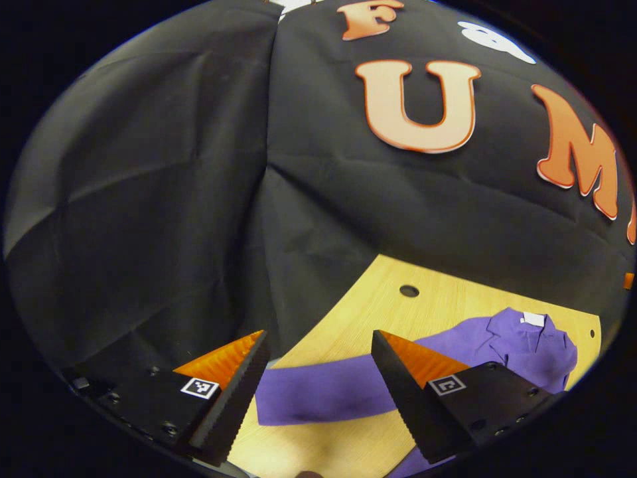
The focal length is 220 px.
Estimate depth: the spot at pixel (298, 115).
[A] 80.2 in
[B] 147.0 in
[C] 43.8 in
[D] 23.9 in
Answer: [D]
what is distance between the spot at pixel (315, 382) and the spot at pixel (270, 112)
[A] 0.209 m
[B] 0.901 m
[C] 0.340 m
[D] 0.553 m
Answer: [B]
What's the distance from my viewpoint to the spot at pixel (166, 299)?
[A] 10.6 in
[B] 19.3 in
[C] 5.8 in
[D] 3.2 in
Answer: [B]
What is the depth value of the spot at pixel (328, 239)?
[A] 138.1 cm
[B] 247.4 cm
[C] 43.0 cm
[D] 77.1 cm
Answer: [D]
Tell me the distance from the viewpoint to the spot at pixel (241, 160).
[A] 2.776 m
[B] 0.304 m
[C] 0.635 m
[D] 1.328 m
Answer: [C]
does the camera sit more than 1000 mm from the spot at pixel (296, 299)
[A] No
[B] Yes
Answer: [A]
